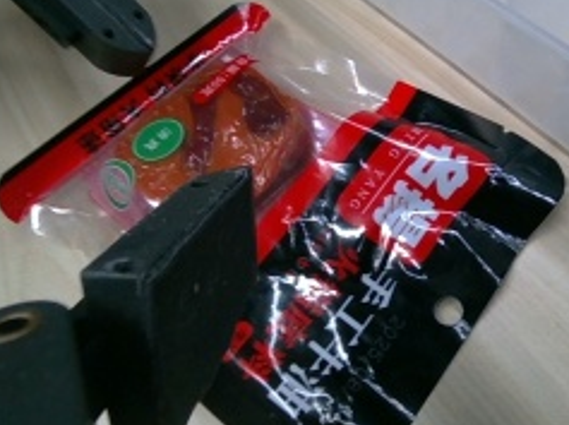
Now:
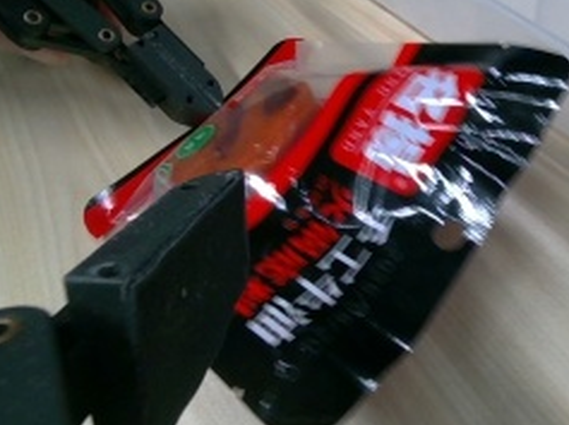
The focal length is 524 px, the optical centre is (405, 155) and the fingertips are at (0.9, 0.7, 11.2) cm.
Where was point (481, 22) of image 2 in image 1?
[451, 5]
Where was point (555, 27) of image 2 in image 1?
[528, 12]
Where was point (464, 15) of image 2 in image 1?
out of view
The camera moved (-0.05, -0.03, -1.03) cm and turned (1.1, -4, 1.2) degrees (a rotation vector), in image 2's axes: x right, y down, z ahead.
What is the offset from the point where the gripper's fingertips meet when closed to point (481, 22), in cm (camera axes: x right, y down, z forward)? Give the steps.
Match in image 1: (451, 5)
Lens distortion: small
Corrected for the turn = (451, 5) rotated by (-1.1, 4, -1.2) degrees = (485, 13)
Shift in y = 13 − 22 = -9 px, too small to triangulate
Depth by eye ≈ 18.2 cm
Right of the camera = (x − centre x) × depth / focal length = (481 − 405) × 18.2 / 524 = 2.6 cm
Down from the camera = (y − centre y) × depth / focal length = (22 − 155) × 18.2 / 524 = -4.6 cm
From the fingertips = (right, down, depth) − fingertips = (2.6, -4.6, 18.2) − (0.9, 0.7, 11.2) = (1.7, -5.3, 7.0) cm
Between the fingers? no
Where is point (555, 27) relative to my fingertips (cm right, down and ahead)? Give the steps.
Match in image 1: (528, 12)
Lens distortion: small
Corrected for the turn = (528, 12) rotated by (-1.1, 4, -1.2) degrees = (564, 17)
Shift in y = 17 − 27 = -10 px
Pixels from centre = 17 − 155 = -138 px
Depth = (focal length × move down − pixels from centre × move ahead) / shift = (524 × (-0.03) − (-138) × (-1.03)) / (-10) = (-15.72 − 142.14) / (-10) = -157.86 / (-10) = 15.8 cm
Right of the camera = (x − centre x) × depth / focal length = (555 − 405) × 15.8 / 524 = 4.5 cm
Down from the camera = (y − centre y) × depth / focal length = (27 − 155) × 15.8 / 524 = -3.9 cm
From the fingertips = (right, down, depth) − fingertips = (4.5, -3.9, 15.8) − (0.9, 0.7, 11.2) = (3.6, -4.6, 4.6) cm
Between the fingers? no
